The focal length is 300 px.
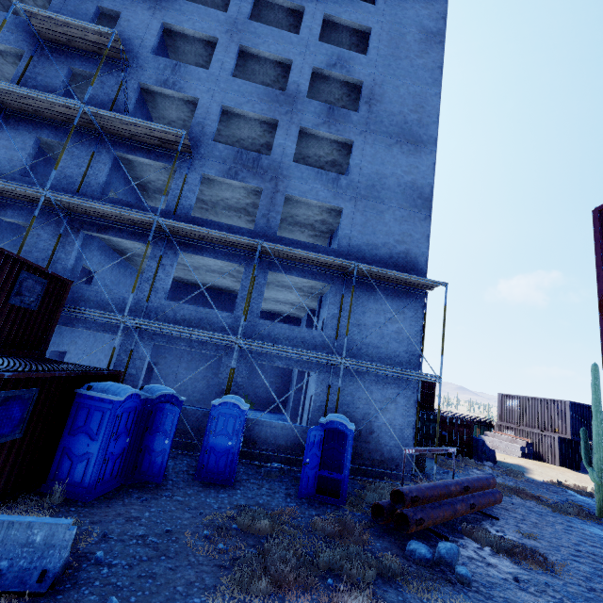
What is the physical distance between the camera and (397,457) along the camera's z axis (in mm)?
12633

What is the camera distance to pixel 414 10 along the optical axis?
18.5m

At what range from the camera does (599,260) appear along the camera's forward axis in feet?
55.2

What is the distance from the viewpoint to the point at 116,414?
712 centimetres

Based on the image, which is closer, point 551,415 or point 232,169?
point 232,169

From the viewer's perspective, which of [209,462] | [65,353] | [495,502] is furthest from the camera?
[65,353]

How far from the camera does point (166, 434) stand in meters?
8.23

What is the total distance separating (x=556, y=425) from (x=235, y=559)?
26.5m

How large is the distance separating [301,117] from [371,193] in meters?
5.39

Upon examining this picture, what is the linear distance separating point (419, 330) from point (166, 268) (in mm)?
11649

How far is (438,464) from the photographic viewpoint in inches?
659

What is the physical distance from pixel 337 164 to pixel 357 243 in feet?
22.3

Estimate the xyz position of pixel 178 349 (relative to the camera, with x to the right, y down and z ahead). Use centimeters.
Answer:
(-807, 312, 1978)

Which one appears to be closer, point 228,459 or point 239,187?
point 228,459

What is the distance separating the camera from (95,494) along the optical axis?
6840 millimetres

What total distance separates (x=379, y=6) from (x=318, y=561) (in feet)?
86.2

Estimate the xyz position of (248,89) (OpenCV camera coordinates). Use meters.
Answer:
(-2.73, -10.90, 15.46)

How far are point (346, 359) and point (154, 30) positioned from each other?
61.9ft

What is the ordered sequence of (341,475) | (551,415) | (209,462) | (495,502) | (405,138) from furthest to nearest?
(551,415) → (405,138) → (495,502) → (341,475) → (209,462)

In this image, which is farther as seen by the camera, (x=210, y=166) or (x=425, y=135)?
(x=425, y=135)

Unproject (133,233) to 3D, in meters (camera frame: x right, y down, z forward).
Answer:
(-7.24, -2.94, 12.98)

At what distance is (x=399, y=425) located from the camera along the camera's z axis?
509 inches

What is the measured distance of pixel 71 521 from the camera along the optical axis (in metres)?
4.53
